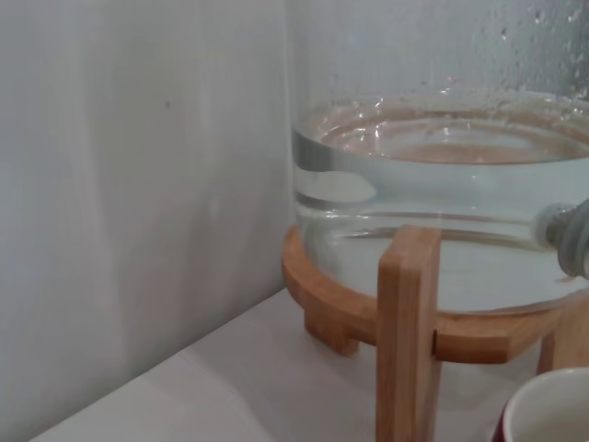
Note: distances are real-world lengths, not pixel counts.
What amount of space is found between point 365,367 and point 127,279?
0.511ft

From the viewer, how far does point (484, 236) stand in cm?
21.1

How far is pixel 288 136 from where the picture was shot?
1.350 ft

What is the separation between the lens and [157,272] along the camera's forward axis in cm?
35.3

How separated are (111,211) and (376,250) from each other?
0.534 ft

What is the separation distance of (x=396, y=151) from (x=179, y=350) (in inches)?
9.14

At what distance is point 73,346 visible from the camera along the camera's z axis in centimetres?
32.2

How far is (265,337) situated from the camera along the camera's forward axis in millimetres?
382

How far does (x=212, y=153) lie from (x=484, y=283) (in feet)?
0.663

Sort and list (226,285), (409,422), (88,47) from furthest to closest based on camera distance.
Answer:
1. (226,285)
2. (88,47)
3. (409,422)

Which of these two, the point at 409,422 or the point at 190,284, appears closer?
the point at 409,422

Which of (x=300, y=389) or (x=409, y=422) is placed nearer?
(x=409, y=422)

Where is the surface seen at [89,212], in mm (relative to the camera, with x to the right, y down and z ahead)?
(-108, -6, 306)

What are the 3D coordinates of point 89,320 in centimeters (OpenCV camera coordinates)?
(-11.4, 5.6, 32.6)

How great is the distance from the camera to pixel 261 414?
315 millimetres

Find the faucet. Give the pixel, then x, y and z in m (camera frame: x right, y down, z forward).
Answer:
[572,238], at (0.102, 0.005, 0.204)

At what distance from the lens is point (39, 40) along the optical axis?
0.261m

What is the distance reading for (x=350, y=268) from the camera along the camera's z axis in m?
0.236
